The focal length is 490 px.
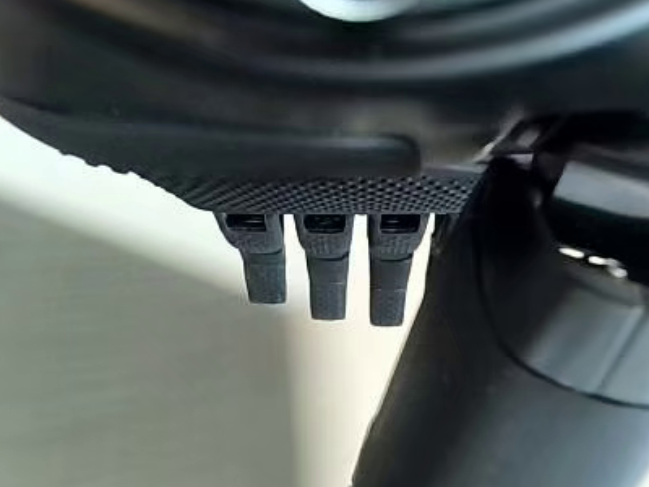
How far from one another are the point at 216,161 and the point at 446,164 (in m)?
0.029

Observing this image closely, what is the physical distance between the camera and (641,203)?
5.5 cm

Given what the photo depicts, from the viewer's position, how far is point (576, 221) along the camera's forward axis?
58 mm

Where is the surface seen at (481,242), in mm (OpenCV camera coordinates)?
(20, 0, 61)

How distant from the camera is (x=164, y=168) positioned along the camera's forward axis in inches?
2.65

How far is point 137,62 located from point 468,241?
4.2cm

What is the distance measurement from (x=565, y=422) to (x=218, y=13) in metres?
0.058

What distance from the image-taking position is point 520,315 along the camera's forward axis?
0.055m

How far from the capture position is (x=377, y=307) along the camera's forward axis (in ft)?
0.544

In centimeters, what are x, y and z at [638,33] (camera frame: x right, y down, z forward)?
(2.8, -1.9, 4.4)

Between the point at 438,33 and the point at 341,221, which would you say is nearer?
the point at 438,33

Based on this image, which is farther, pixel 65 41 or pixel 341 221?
pixel 341 221

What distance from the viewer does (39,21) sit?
4.9 cm

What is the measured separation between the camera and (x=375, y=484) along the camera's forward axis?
7.4cm

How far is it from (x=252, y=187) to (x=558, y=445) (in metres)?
0.069

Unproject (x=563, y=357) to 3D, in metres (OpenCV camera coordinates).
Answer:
(0.028, 0.013, 0.053)

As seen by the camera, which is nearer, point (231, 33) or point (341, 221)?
point (231, 33)

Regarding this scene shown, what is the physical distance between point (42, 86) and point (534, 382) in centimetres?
6.3

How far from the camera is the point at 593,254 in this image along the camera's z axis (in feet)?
0.199

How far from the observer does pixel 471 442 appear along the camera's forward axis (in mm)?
61

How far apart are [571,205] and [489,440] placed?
0.031 m
